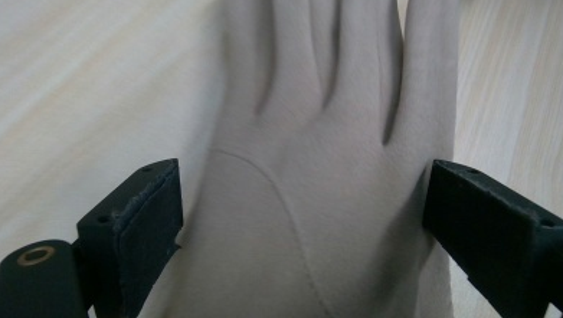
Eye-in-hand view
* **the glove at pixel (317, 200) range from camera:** 10cm
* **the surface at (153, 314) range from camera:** 9cm
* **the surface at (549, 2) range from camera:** 19cm
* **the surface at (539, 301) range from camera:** 6cm
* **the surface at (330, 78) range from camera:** 13cm
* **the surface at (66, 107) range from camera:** 12cm
